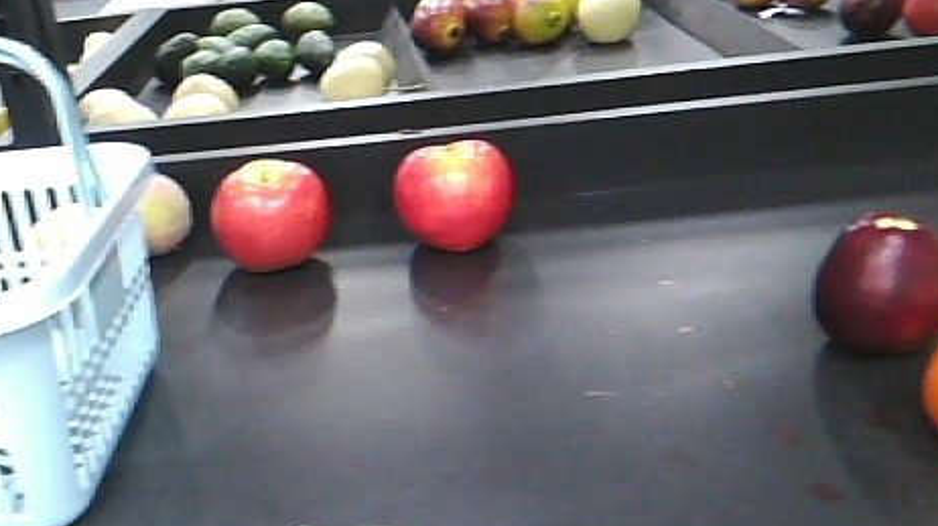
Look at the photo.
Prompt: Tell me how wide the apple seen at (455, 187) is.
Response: 9.8 centimetres

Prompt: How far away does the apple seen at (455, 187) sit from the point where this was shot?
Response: Depth: 81.5 centimetres.

